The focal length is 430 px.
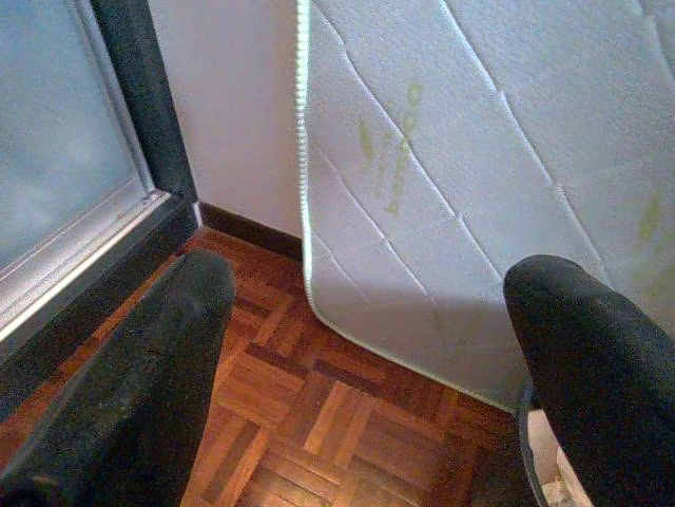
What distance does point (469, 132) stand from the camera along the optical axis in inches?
16.25

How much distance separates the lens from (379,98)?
43.2cm

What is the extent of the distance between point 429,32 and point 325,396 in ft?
1.845

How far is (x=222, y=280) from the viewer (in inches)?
3.71

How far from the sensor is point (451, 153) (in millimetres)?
437

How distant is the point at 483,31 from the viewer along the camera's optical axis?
0.348m

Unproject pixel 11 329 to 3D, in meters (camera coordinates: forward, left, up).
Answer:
(0.665, 0.515, -0.121)

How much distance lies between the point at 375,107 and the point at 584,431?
0.410 meters

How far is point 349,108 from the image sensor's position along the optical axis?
454 millimetres

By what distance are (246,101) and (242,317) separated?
1.260 ft

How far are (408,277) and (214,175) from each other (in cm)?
47.5

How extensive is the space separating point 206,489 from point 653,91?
2.298 ft

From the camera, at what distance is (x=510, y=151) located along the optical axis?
408 mm

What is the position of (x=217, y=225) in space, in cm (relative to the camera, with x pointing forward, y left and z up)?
(94.5, 27.0, 5.8)

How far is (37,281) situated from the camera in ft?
2.293

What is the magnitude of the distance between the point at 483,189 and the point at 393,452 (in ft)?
1.441

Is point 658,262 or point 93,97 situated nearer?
point 658,262

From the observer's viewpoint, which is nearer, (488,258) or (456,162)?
(456,162)

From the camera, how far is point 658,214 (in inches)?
15.21

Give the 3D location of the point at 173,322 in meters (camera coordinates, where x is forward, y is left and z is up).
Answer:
(0.073, 0.028, -0.012)

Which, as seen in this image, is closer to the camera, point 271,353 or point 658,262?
point 658,262

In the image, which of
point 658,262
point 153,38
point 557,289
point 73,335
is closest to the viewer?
point 557,289

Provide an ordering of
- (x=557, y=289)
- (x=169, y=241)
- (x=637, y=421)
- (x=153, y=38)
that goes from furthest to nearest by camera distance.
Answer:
(x=169, y=241), (x=153, y=38), (x=557, y=289), (x=637, y=421)
